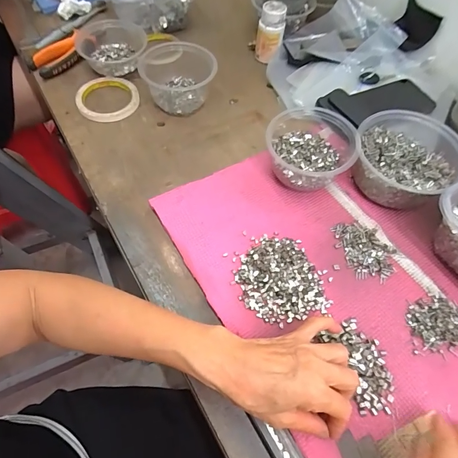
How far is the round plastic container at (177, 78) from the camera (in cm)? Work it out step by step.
Opposite edges: (137, 69), (217, 69)
Physical size: about 12.9 cm
Apparent size = 217 - 137 = 80 px
Focal length: about 330 px
Depth = focal length * physical size / apparent size = 330 * 12.9 / 80 = 53.2 cm
